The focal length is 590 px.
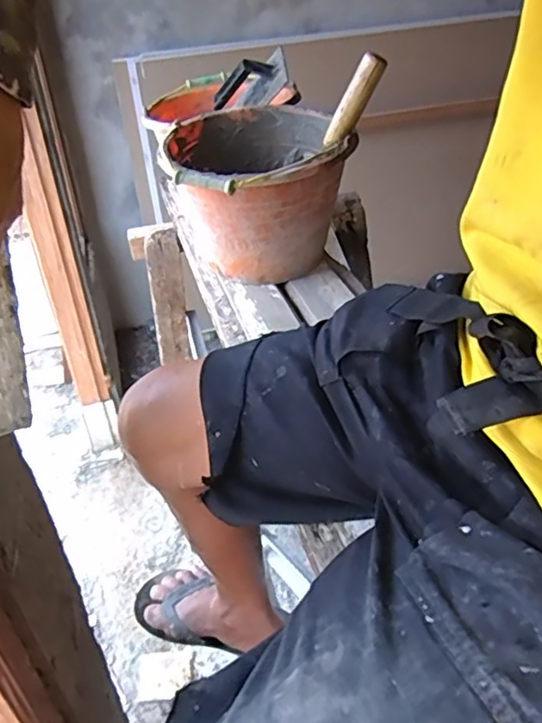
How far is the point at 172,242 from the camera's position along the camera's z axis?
115.1 centimetres

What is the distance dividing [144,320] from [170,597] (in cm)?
191.4

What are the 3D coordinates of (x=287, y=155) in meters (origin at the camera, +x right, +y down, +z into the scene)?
(0.026, -0.334, 0.931)

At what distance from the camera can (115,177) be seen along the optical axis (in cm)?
226.8

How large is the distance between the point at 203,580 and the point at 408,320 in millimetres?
661

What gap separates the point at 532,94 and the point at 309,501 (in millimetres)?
387

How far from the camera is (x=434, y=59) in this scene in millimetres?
2295

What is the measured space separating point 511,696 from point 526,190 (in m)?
0.25

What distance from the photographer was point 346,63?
2270 mm

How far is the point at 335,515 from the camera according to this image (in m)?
0.54

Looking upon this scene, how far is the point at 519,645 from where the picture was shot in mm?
319

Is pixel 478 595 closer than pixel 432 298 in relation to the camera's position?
Yes

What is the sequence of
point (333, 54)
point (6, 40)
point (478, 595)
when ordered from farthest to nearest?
point (333, 54)
point (478, 595)
point (6, 40)

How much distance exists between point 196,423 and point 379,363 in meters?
0.21

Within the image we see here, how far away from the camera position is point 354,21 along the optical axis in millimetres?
2206

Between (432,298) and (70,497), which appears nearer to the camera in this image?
(432,298)

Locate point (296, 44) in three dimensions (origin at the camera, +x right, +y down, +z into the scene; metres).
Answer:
(0.101, -1.234, 2.202)

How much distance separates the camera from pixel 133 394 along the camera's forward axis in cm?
62.4

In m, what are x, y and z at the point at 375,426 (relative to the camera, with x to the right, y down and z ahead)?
(0.079, 0.048, 0.453)

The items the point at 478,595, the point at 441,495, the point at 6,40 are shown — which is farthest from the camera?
the point at 441,495

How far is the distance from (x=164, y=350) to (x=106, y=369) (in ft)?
2.71

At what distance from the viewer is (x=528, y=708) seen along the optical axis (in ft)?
0.99

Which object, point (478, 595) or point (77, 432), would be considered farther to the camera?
point (77, 432)
